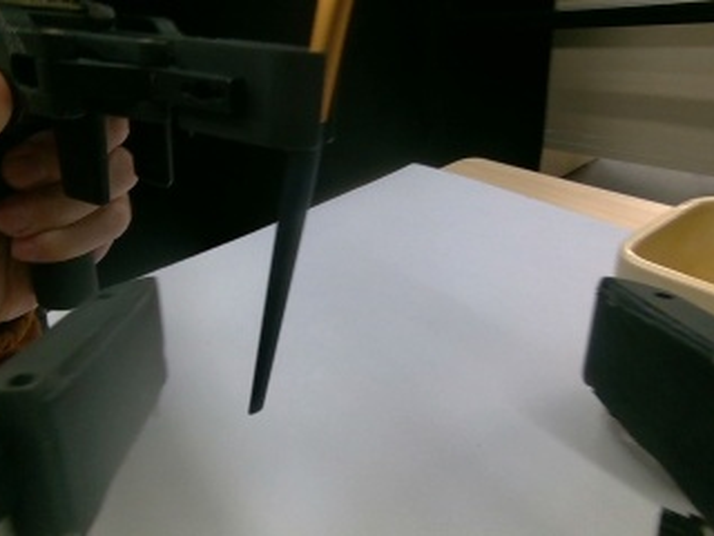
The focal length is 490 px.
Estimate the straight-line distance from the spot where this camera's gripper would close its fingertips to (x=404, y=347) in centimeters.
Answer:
25.7

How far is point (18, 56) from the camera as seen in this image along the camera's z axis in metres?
0.117

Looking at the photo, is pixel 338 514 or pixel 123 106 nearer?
pixel 123 106

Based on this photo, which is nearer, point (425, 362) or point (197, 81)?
point (197, 81)

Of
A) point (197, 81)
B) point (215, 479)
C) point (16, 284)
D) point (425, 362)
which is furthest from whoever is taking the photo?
point (425, 362)

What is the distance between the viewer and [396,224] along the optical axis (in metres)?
0.530

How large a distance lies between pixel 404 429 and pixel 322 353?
9.7 cm

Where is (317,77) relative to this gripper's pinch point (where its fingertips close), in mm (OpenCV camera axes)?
(-12, -52, 3)

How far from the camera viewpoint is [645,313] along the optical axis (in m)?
0.083

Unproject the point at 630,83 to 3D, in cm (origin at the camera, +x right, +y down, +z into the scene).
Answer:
(77.7, -52.5, 141.3)

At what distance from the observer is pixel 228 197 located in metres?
0.817

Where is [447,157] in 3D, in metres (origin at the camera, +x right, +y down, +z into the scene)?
(0.208, -0.257, 1.137)

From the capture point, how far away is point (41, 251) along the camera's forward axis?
0.550 ft

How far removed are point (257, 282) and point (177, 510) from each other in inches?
9.35

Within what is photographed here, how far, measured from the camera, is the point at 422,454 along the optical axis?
28.2 centimetres

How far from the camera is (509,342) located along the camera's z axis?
34.7 cm

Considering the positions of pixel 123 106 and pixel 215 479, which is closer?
pixel 123 106

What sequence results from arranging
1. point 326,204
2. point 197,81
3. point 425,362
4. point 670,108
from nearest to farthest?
1. point 197,81
2. point 425,362
3. point 326,204
4. point 670,108

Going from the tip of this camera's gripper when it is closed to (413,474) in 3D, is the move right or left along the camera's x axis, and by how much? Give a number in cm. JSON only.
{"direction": "right", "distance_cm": 2.9}

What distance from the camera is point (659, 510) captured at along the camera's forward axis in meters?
0.237

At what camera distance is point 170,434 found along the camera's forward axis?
32.4 centimetres

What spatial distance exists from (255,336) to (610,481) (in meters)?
0.266

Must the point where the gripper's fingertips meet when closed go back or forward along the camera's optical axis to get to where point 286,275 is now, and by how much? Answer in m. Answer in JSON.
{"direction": "forward", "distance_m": 0.034}

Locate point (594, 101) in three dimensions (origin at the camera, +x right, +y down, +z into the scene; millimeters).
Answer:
(726, -510, 1514)

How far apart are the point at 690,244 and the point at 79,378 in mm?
291

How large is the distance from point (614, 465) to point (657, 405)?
21.3cm

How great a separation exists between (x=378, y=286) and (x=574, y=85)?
4.641 feet
